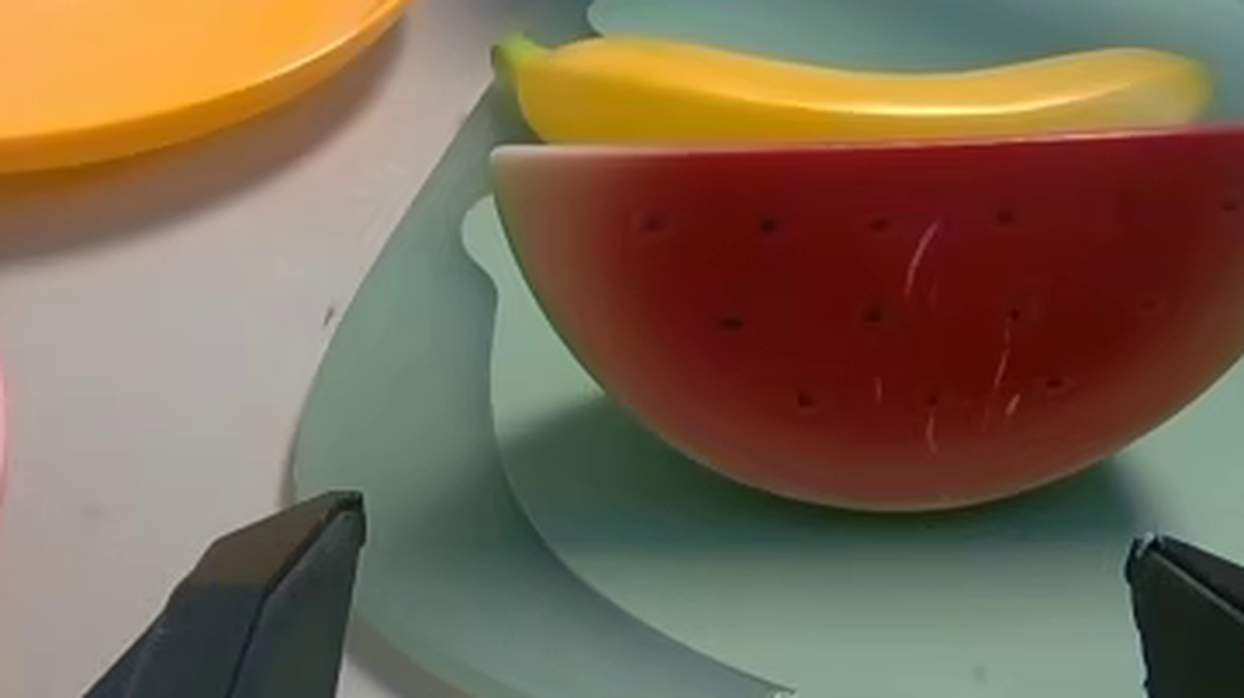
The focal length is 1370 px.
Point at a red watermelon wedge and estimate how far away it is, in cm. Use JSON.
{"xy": [896, 323], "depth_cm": 19.3}
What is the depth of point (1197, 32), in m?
0.34
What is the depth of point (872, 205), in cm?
18.4
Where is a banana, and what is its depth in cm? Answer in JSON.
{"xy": [668, 91], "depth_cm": 27.2}
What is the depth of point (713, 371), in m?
0.20
